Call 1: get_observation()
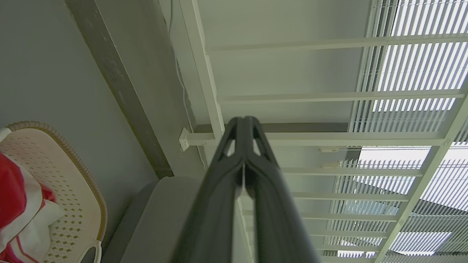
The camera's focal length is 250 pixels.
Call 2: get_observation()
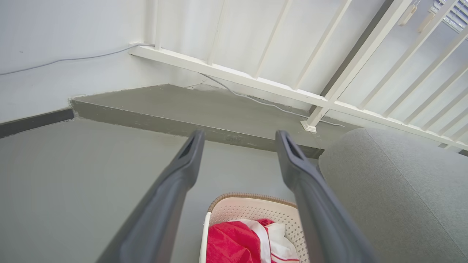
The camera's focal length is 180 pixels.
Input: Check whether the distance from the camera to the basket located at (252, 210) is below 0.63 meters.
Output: Yep
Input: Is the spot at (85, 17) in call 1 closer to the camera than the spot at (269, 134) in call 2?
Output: Yep
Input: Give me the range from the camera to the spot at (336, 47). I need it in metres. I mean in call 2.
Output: 0.922
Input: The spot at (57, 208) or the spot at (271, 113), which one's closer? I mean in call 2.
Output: spot at (57, 208)
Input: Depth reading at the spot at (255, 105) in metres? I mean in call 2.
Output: 0.948
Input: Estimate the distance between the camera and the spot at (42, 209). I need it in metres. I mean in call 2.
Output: 0.391
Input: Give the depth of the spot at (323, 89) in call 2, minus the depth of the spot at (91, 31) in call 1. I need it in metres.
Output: 0.514
